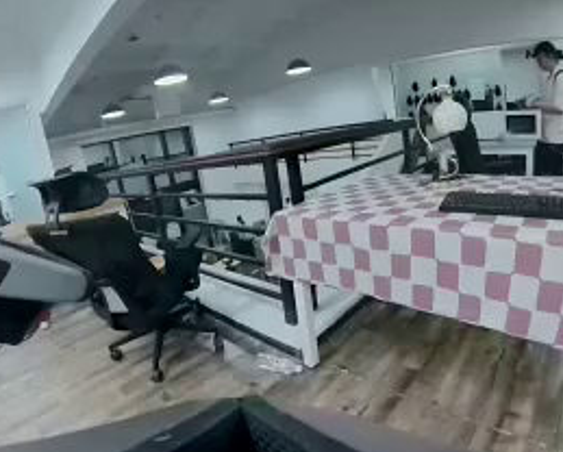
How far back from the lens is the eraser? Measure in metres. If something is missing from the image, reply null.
null

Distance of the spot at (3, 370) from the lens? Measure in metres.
1.69 meters

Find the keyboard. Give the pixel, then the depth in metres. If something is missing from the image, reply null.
(514, 205), 0.91 meters

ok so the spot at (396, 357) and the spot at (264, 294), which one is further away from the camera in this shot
the spot at (264, 294)

